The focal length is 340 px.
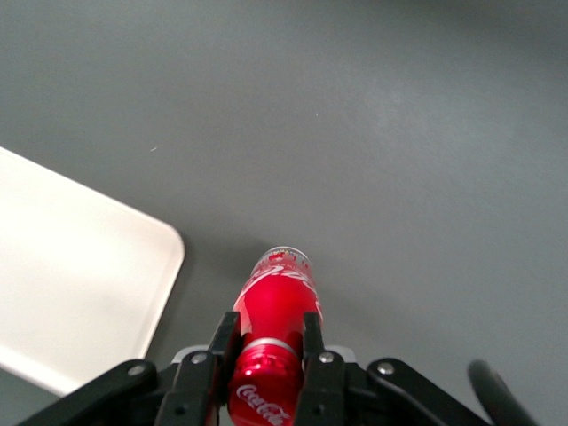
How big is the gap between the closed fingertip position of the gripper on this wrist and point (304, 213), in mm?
243

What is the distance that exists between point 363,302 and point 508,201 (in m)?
0.194

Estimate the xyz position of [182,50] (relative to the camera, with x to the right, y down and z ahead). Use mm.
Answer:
(-120, -185, 385)

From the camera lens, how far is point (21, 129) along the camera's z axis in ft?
1.351

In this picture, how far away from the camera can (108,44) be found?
392 millimetres

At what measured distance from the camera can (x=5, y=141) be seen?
0.415m

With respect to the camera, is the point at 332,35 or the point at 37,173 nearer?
the point at 332,35

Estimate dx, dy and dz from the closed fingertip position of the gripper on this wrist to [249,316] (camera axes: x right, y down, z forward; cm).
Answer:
(-0.8, -0.6, 0.2)

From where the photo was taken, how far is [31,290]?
1.414 ft

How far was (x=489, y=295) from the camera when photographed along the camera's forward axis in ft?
1.249

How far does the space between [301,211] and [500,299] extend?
9.63 inches

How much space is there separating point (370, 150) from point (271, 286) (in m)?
0.246

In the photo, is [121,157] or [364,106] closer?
[364,106]

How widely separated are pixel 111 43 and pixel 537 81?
1.543 ft

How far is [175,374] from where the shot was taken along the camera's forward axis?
104mm

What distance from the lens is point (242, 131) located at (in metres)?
0.388

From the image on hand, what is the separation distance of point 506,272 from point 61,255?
1.728 feet

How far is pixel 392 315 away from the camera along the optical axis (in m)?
0.393

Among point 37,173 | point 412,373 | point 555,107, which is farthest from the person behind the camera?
point 37,173

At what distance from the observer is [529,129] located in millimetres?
360

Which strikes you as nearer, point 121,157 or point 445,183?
point 445,183

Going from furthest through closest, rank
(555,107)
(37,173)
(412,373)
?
(37,173) → (555,107) → (412,373)

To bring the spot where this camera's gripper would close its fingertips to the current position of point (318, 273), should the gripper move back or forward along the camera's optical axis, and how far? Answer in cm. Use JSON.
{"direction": "forward", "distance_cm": 24.1}

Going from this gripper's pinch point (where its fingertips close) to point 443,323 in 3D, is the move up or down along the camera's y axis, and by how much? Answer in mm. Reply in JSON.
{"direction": "down", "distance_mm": 73}

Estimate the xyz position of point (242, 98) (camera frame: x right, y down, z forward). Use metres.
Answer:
(-0.051, -0.130, 0.384)

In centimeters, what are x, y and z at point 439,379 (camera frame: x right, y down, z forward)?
(17.7, 19.4, 39.5)

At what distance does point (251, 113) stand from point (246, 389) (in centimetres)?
32.1
